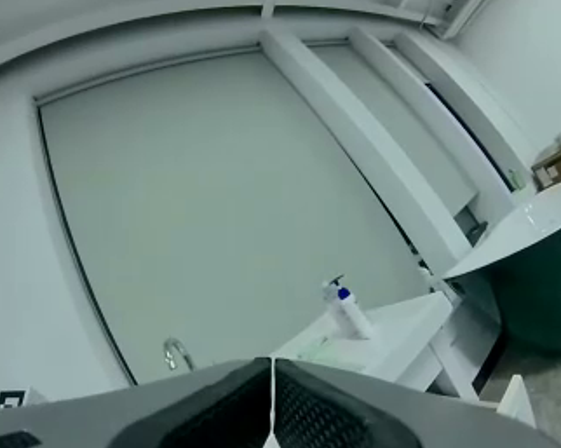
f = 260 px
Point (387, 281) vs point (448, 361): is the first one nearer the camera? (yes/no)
No

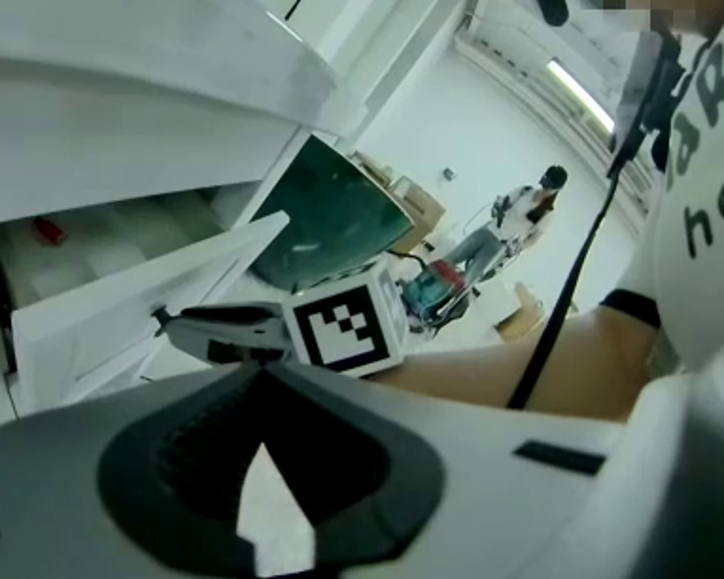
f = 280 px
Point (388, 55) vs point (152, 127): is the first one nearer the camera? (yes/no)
No

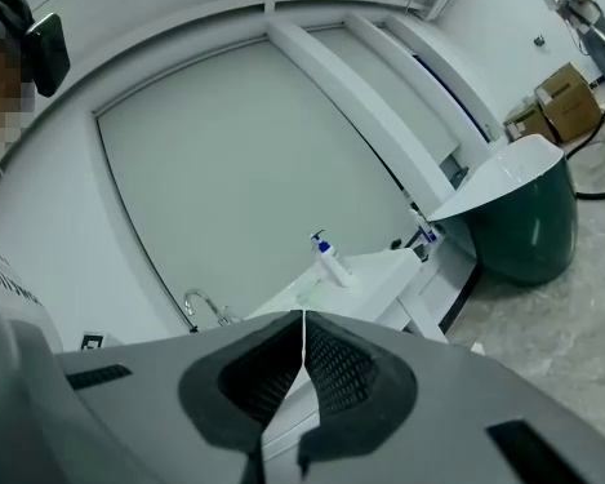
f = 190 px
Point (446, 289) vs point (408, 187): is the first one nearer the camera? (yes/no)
Yes

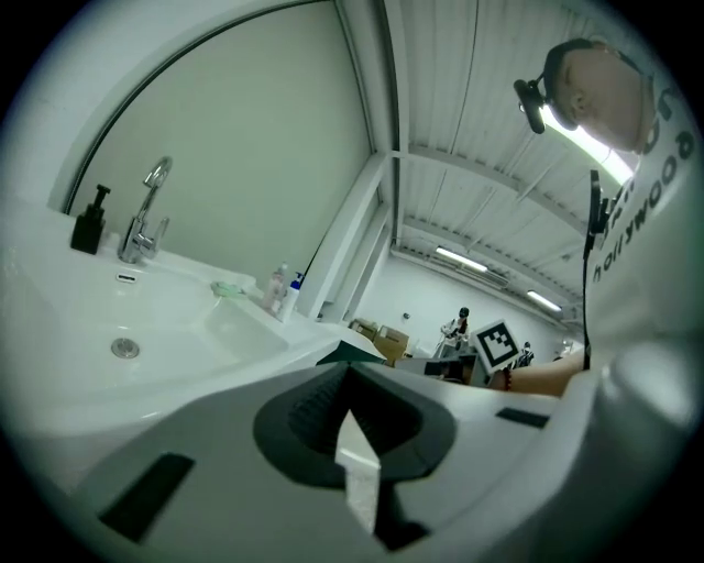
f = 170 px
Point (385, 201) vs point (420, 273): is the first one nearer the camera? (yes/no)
Yes

